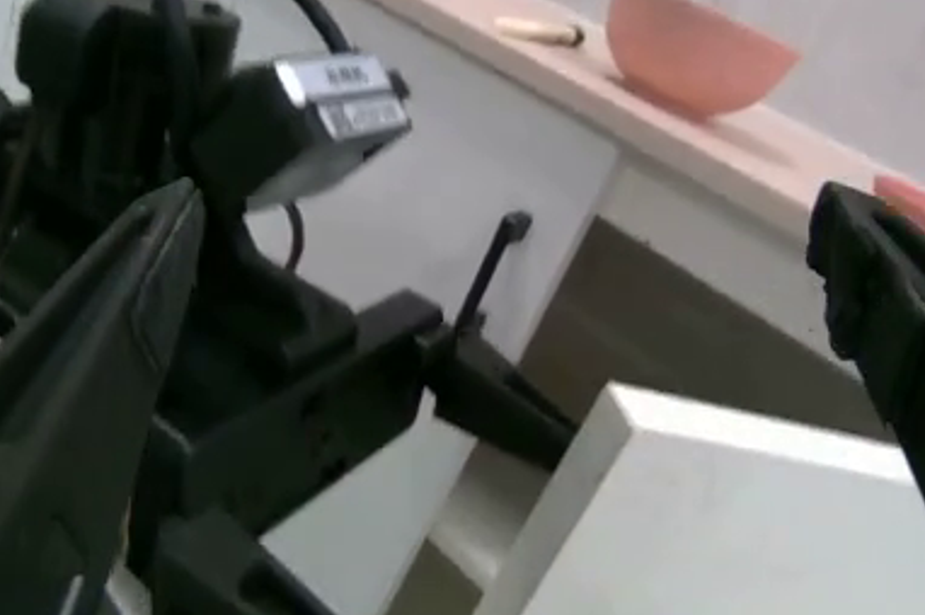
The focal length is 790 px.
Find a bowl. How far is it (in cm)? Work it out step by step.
Pixel: (698, 64)
Endpoints: (609, 20), (764, 95)
Span in the image = sqrt((764 - 609)**2 + (95 - 20)**2) = 172 px
Physical span ~ 12.2 cm
Distance from the camera = focal length * physical span / span in the image = 790 * 12.2 / 172 = 56.0 cm
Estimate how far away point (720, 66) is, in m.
0.52
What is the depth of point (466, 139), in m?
0.56
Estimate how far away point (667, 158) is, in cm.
46.2
